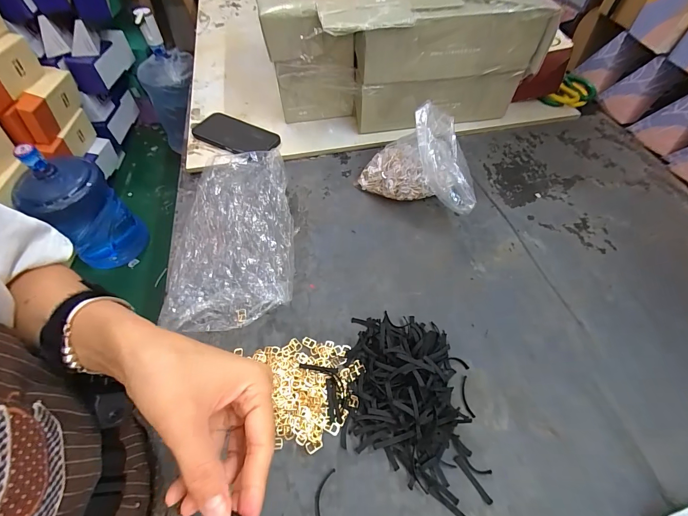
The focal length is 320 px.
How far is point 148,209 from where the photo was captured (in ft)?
5.054

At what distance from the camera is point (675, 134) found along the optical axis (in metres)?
0.573

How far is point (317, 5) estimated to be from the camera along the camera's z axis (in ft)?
1.608

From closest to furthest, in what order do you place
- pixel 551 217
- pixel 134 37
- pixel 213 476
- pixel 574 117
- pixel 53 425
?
pixel 213 476 < pixel 53 425 < pixel 551 217 < pixel 574 117 < pixel 134 37

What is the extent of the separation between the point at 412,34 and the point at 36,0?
154.9 centimetres

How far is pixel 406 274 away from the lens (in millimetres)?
482

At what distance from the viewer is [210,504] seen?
0.167 meters

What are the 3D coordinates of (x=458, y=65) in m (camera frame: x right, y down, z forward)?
(0.194, -0.325, 0.547)

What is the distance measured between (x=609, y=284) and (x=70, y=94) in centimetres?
180.5

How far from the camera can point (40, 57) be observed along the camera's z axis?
4.029 feet

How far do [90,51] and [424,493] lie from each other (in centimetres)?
183.7

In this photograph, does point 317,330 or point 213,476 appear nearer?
point 213,476

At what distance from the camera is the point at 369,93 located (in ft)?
1.862

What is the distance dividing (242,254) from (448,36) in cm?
46.3

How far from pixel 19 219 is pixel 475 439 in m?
0.490

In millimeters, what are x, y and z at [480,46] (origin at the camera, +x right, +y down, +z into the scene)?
(221, -343, 524)

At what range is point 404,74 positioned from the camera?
0.546 m

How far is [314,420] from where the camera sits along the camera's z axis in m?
0.372

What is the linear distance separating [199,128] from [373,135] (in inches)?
13.41

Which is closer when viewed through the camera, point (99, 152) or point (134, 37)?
point (99, 152)

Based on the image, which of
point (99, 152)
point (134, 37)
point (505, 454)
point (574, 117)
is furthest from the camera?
point (134, 37)

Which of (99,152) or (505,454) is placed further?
(99,152)

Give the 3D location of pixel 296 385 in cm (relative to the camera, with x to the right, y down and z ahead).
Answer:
(-5.8, 15.6, 39.2)
